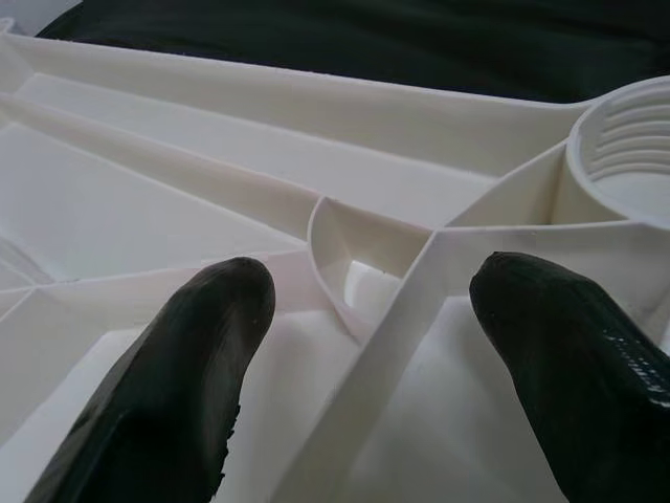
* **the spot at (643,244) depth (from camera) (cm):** 9.5
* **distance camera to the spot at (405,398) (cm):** 11.3
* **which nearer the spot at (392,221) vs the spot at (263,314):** spot at (263,314)
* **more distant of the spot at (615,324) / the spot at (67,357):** spot at (67,357)
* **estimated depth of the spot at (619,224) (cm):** 9.6
